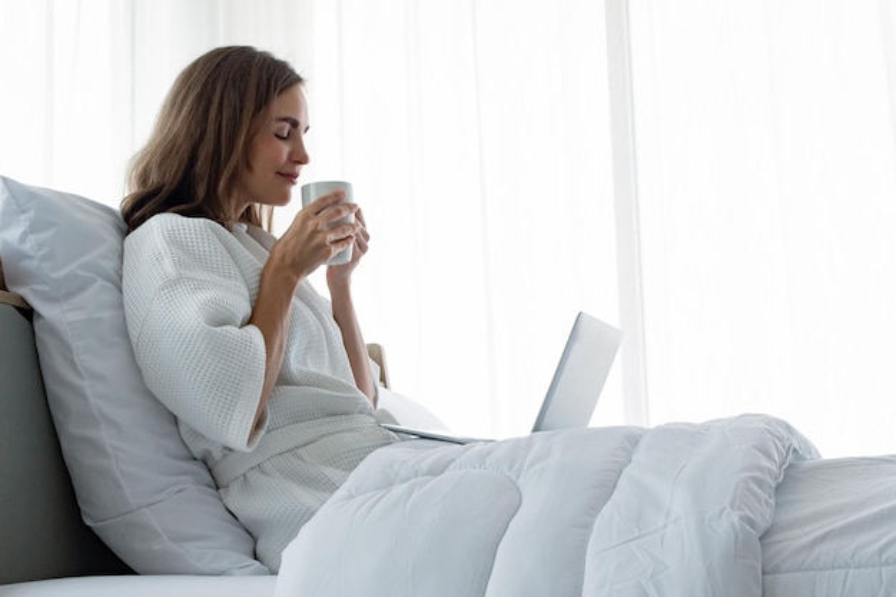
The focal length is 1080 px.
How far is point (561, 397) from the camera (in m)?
1.589
